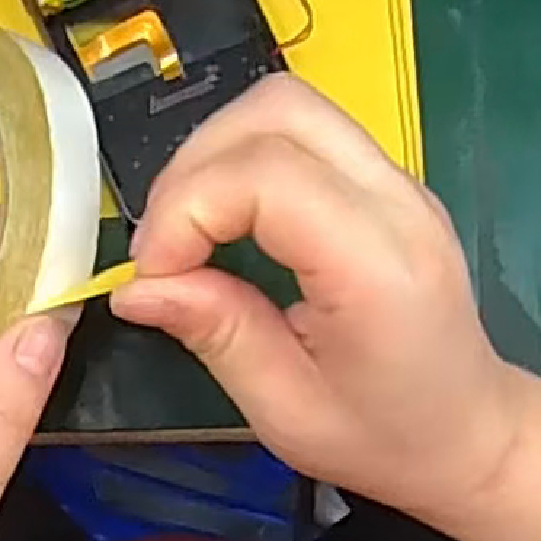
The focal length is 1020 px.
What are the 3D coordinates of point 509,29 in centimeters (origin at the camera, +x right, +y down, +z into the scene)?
(8.3, -8.4, 38.7)

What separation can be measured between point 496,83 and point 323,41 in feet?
0.210

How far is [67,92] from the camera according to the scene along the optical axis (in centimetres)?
27.8

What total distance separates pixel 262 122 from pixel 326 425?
74 millimetres

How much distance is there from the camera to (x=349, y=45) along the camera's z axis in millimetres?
371

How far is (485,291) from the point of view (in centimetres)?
37.3

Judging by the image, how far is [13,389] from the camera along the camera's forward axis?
0.248 m

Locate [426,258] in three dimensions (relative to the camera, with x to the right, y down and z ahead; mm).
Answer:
(34, -2, 236)

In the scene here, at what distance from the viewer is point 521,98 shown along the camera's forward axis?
1.257ft

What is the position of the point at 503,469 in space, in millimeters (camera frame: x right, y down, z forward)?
(62, 53, 278)

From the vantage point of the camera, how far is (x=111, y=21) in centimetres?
36.0

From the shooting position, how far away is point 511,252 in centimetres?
37.4

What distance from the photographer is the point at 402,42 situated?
1.234 feet

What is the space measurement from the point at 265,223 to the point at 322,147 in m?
0.024

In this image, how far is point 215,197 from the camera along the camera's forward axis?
0.758 ft

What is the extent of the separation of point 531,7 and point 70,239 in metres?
0.208
